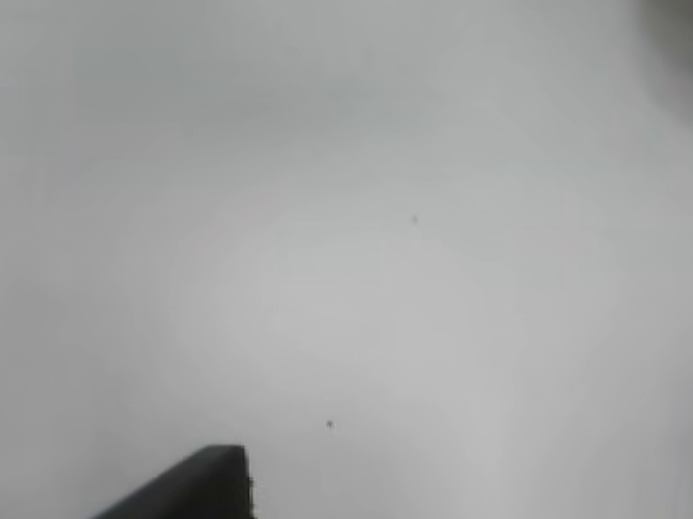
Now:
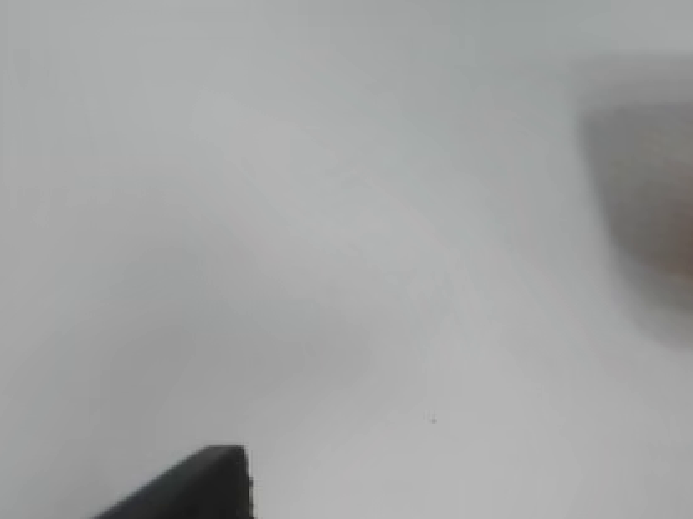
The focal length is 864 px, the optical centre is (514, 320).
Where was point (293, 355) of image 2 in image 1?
[259, 133]
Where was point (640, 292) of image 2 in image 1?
[668, 54]
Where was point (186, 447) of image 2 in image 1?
[144, 245]
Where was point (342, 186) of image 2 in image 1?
out of view
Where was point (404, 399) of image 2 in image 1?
[389, 189]
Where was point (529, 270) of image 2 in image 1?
[537, 24]
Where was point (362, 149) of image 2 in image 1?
out of view
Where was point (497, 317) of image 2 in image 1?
[498, 86]
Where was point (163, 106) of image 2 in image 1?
out of view
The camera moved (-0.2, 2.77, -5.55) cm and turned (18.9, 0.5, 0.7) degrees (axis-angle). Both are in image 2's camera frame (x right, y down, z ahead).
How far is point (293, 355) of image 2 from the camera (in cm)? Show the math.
Match in image 1: (259, 133)
Lens distortion: small
Corrected for the turn = (259, 133) rotated by (-18.9, -0.5, -0.7) degrees = (254, 424)
Parallax in y = 424 − 355 = 69 px
Pixels from centre = 424 − 320 = 104 px
Depth = (focal length × move down − pixels from centre × move ahead) / parallax = (864 × 2.77 − 104 × (-5.55)) / 69 = (2393.28 − (-577.2)) / 69 = 2970.48 / 69 = 43.1 cm
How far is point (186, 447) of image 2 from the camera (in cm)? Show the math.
Match in image 1: (144, 245)
Lens distortion: small
Corrected for the turn = (144, 245) rotated by (-18.9, -0.5, -0.7) degrees = (126, 540)
Parallax in y = 540 − 447 = 93 px
Pixels from centre = 540 − 320 = 220 px
Depth = (focal length × move down − pixels from centre × move ahead) / parallax = (864 × 2.77 − 220 × (-5.55)) / 93 = (2393.28 − (-1221)) / 93 = 3614.28 / 93 = 38.9 cm
